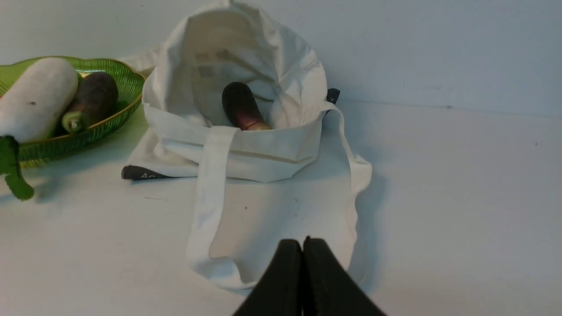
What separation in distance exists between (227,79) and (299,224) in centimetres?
21.1

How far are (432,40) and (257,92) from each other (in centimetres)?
22.3

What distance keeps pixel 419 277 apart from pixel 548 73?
501mm

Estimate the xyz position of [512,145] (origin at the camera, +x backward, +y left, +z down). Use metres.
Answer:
(-0.467, -0.271, -0.019)

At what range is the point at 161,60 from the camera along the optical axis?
1.306 ft

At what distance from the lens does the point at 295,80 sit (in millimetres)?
444

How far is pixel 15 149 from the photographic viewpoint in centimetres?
34.8

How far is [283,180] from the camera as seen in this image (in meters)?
0.40

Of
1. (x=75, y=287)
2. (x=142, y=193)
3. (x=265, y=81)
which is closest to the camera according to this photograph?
(x=75, y=287)

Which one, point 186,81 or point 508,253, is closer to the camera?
point 508,253

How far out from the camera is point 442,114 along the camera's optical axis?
52.1 cm

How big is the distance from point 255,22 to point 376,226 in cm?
25.4

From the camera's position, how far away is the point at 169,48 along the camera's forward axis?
1.299 ft

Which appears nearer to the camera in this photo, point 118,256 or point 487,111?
point 118,256

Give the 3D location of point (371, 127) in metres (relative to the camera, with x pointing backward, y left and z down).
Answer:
(-0.486, -0.111, -0.042)

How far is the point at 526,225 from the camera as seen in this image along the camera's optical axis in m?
0.36

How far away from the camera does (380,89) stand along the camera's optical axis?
53.9cm
